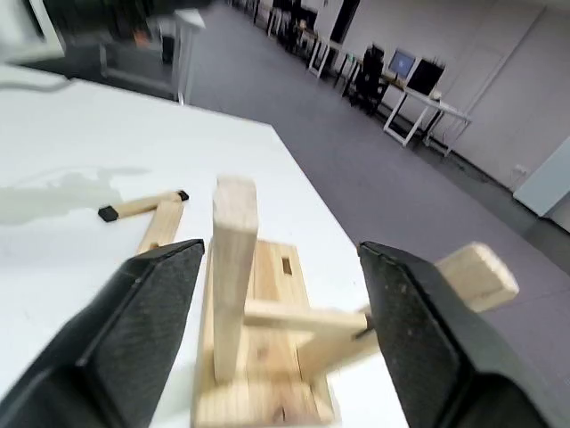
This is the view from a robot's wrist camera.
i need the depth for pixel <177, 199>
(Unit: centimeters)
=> 45.1 cm
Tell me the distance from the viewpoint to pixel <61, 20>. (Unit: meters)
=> 0.215 m
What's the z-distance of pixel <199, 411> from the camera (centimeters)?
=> 23.0 cm
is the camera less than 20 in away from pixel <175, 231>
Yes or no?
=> Yes
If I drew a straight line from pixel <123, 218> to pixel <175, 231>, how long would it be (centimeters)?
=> 8.7 cm
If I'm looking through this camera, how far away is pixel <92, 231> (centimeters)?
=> 36.4 cm
